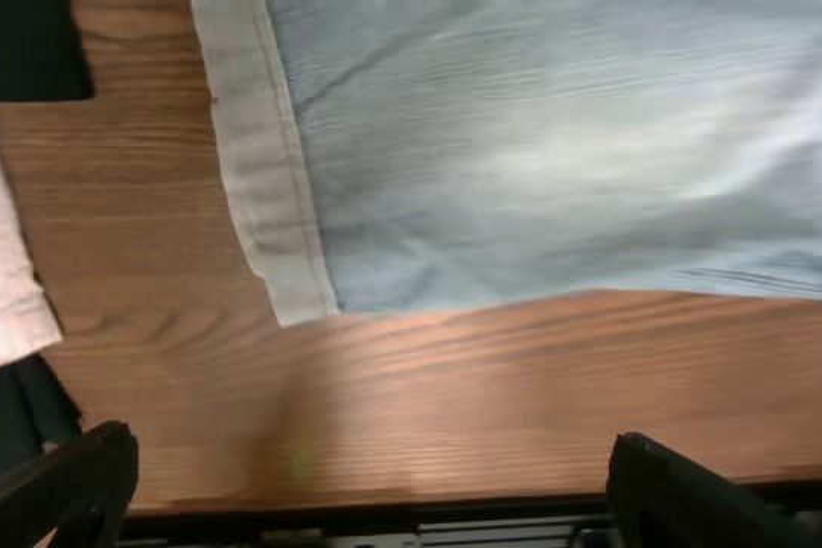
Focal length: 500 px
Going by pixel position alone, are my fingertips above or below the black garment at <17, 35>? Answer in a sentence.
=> In the photo, the fingertips are below the black garment at <17, 35>.
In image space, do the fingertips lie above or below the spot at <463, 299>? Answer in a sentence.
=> The fingertips appear below the spot at <463, 299> in the photo.
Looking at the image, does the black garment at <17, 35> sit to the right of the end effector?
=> no
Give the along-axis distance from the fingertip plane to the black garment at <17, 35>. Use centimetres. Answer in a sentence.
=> The fingertips would come level with the black garment at <17, 35> after a forward move of 16.4 centimetres.
